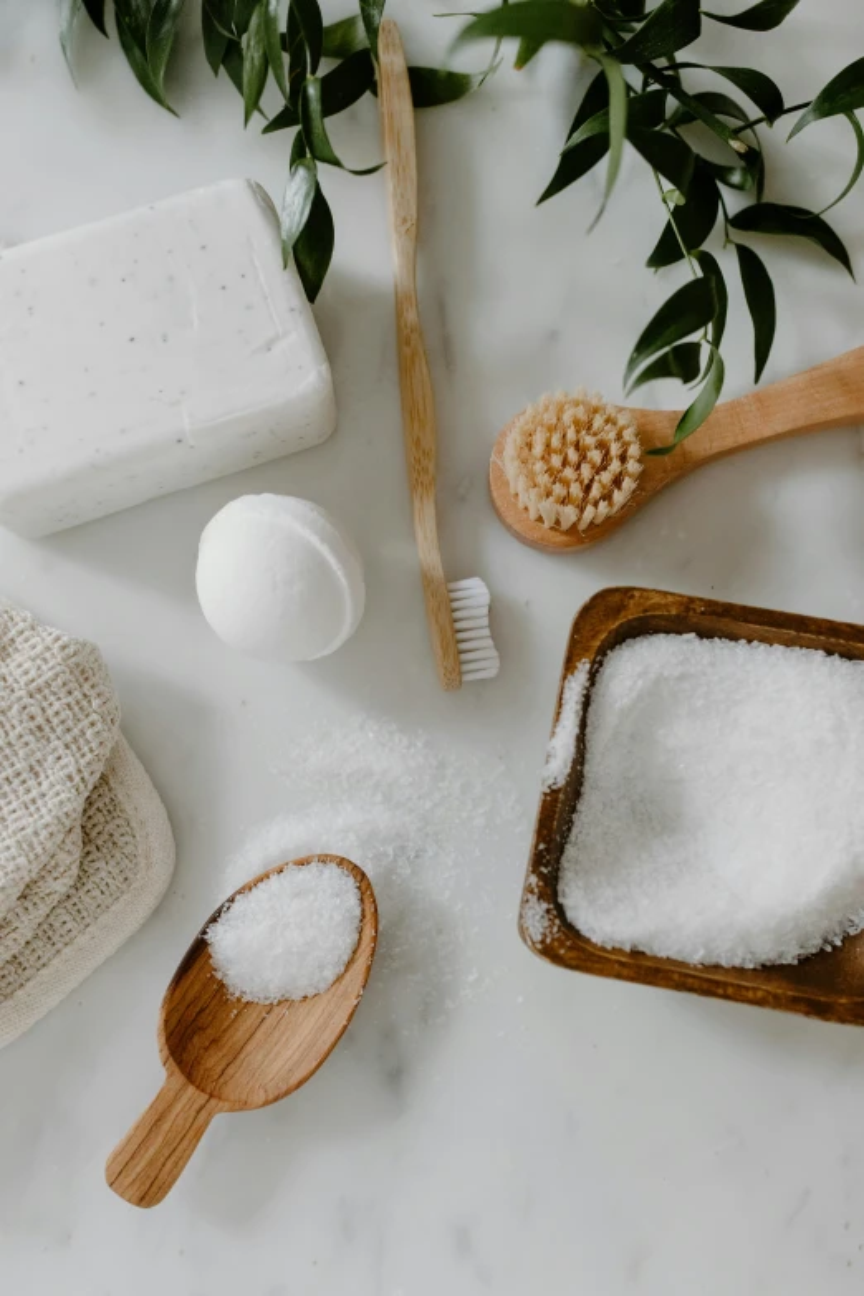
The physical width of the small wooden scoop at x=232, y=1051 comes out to 1.8 in.
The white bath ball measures 2.0 in across.
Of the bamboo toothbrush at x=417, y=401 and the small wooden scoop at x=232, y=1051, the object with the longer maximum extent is the bamboo toothbrush.
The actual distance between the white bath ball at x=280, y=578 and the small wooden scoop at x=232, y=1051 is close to 5.6 in.
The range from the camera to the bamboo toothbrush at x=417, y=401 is 18.1 in.
